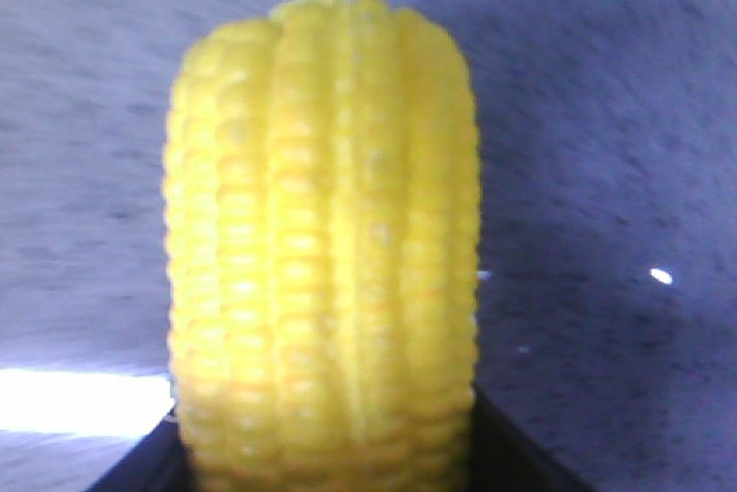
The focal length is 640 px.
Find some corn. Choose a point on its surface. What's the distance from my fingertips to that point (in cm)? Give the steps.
Where the fingertips would meet: pixel (334, 440), depth: about 11.7 cm
Corn: pixel (323, 186), depth: about 8.9 cm
Forward = object depth - fingertip depth = 8.9 - 11.7 = -2.8 cm
Right of the fingertips: about -0.2 cm
Down from the fingertips: about -4.3 cm
Straight-line distance = sqrt(forward^2 + right^2 + down^2) = sqrt((-2.8)^2 + (-0.2)^2 + (-4.3)^2) = 5.1 cm
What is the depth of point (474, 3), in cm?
16.6
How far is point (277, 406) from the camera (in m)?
0.090
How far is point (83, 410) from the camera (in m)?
0.175
